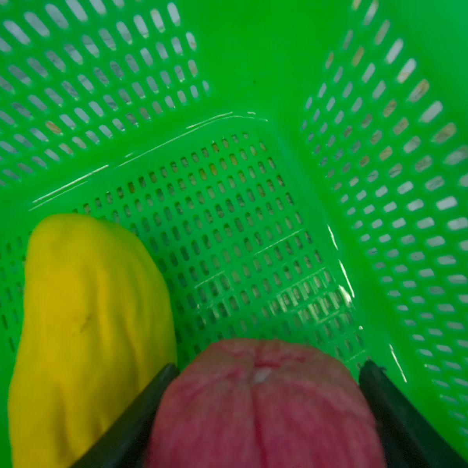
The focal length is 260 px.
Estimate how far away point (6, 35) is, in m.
0.091
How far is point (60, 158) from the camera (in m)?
0.137
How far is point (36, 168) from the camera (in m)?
0.135
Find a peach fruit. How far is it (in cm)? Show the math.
Position in the image: (261, 409)
Edge pixels: (160, 403), (367, 403)
Span in the image = 367 − 160 = 207 px
Actual span ≈ 5.5 cm
Distance from the camera = focal length × actual span ÷ span in the image = 260 × 5.5 ÷ 207 = 6.9 cm
